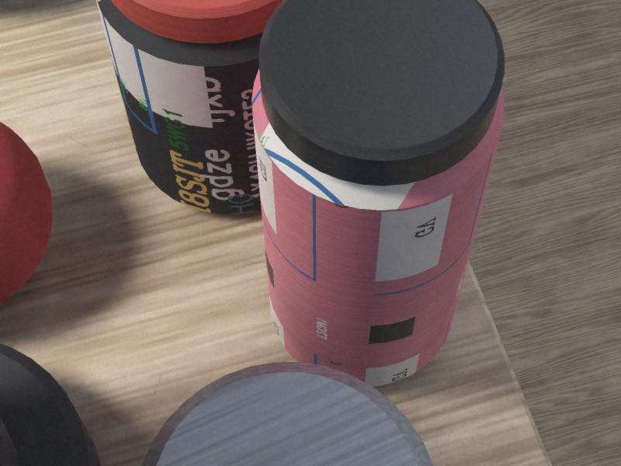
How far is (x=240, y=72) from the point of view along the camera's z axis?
0.332 metres

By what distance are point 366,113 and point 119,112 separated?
0.196m

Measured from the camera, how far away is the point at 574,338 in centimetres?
121.1

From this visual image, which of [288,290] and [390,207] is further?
[288,290]

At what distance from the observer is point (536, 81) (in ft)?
4.492

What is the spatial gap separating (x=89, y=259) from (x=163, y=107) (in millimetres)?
77

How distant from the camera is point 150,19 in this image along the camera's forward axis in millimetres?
319

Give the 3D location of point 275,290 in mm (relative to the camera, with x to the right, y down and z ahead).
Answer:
(-11, 18, 348)

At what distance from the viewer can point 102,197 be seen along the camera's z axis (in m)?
0.415

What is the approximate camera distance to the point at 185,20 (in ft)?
1.030

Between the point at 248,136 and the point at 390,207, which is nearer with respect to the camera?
the point at 390,207

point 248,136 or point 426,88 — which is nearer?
point 426,88

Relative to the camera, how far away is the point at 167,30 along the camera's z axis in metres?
0.320

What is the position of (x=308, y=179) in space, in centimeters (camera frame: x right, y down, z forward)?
(0.0, -1.3, 27.0)

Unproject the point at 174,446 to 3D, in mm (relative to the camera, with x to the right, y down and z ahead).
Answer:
(-29, 46, 245)

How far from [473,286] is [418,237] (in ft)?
0.389

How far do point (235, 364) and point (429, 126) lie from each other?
155mm

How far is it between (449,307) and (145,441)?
10.9 centimetres

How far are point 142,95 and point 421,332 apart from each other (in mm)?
114

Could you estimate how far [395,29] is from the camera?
268 millimetres

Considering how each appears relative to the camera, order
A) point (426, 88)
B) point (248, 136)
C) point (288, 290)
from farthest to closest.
point (248, 136)
point (288, 290)
point (426, 88)

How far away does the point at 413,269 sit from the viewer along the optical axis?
300 mm

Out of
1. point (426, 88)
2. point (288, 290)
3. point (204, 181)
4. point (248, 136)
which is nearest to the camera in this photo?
point (426, 88)
